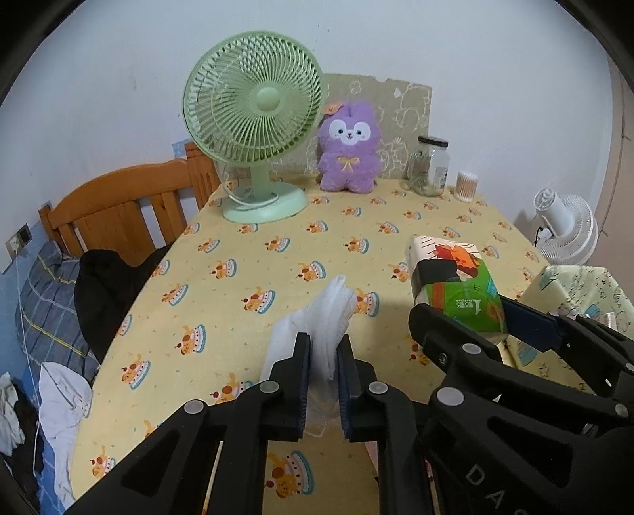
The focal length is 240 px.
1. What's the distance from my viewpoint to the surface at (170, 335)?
224 mm
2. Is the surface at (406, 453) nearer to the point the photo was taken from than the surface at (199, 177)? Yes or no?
yes
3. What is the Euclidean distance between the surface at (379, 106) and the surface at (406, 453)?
638 mm
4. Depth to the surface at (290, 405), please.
69 mm
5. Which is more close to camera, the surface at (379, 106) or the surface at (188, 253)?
the surface at (188, 253)
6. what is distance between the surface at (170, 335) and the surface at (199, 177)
470 mm
